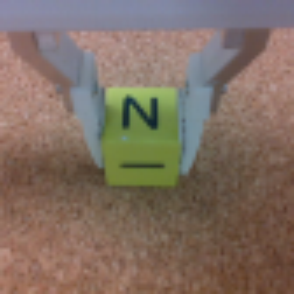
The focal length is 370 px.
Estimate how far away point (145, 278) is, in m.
0.159
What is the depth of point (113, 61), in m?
0.249
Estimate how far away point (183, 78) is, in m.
0.239
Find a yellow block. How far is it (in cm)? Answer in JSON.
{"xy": [141, 145], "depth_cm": 16.6}
